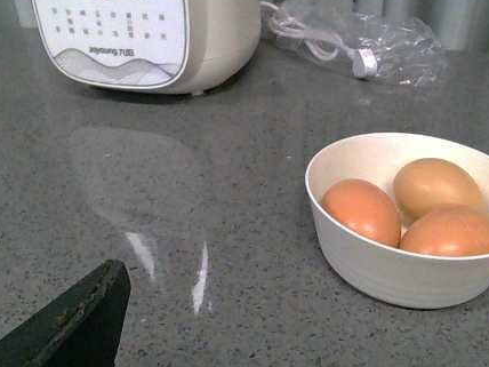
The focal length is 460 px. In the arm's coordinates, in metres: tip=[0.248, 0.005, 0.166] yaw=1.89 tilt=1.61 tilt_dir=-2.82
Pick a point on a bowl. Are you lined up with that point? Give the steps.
Bowl: pixel (422, 263)
Where the gripper would land, going straight down: below the image
Offset right in the image: about 0.057 m
Offset up in the image: about 0.076 m
Image right, in the arm's axes = (cos(yaw), sin(yaw)) = (cos(1.89), sin(1.89)) = (-0.314, 0.949)
Image up, in the arm's axes = (-sin(yaw), cos(yaw)) = (-0.949, -0.314)
Move = offset right * image right + offset up * image up = 0.057 * (-0.314, 0.949) + 0.076 * (-0.949, -0.314) = (-0.090, 0.030) m
Goal = tip + move = (0.248, 0.005) + (-0.090, 0.030) = (0.158, 0.035) m
Distance to move = sqrt((-0.090)^2 + 0.030^2) = 0.095 m
Lined up (within 0.02 m)? 0.095 >= 0.02, so no
